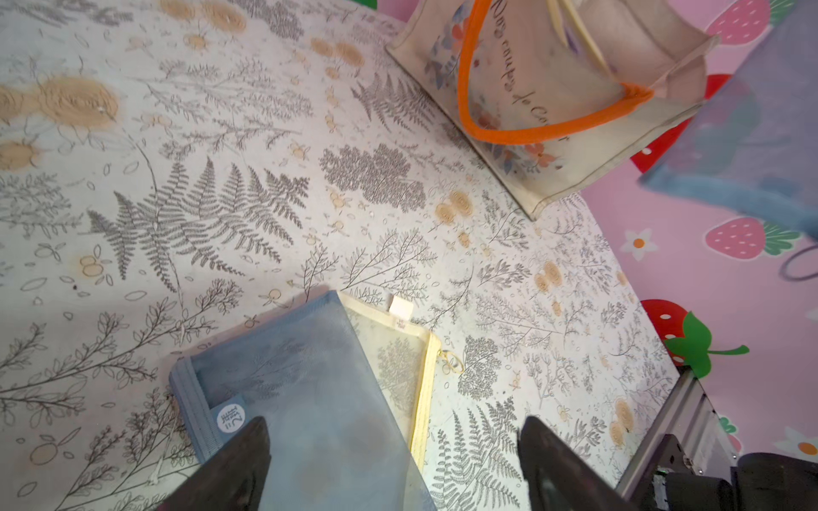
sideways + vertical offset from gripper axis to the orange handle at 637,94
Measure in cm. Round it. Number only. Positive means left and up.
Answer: [-21, 10]
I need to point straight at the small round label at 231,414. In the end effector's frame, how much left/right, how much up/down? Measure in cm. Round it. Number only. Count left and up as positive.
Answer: [10, -7]
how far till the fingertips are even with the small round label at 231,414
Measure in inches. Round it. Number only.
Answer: 2
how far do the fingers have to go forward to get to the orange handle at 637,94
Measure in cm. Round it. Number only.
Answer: 22
